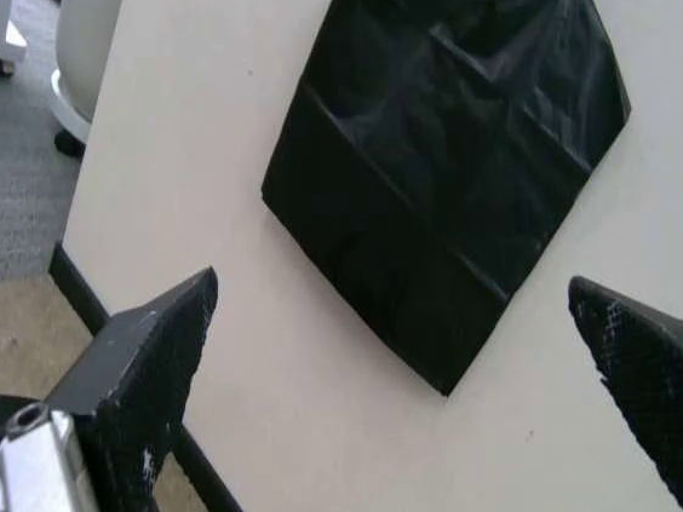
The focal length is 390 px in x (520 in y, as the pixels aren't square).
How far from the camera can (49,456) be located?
0.06m

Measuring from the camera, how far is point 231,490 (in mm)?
639

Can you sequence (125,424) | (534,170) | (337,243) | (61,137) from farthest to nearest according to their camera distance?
(61,137), (337,243), (534,170), (125,424)

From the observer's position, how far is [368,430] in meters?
0.51

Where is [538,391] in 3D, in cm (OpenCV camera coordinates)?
(21.3, 11.0, 41.9)

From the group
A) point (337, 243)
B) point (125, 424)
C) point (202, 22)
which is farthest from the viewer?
point (202, 22)

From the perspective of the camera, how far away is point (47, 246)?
0.84 metres

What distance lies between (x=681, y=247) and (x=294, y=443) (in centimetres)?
48.6

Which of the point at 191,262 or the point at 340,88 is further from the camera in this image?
the point at 191,262

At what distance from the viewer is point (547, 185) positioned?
38.6cm

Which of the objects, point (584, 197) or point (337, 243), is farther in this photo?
point (337, 243)

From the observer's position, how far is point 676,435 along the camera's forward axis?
7.8 centimetres

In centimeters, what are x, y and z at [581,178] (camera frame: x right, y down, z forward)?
(23.1, -5.6, 37.5)

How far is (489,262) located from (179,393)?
373mm

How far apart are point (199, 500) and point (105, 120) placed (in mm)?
525

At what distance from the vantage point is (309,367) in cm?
55.0

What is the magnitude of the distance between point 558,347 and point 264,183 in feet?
1.25

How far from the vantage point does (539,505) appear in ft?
1.39

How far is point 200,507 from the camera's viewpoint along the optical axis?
0.66m

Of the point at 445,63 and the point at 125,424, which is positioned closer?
the point at 125,424

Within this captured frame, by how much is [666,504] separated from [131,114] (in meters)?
0.82

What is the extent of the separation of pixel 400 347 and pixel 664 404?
37.7 cm

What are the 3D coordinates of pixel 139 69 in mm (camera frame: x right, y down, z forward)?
(-332, -230, 654)
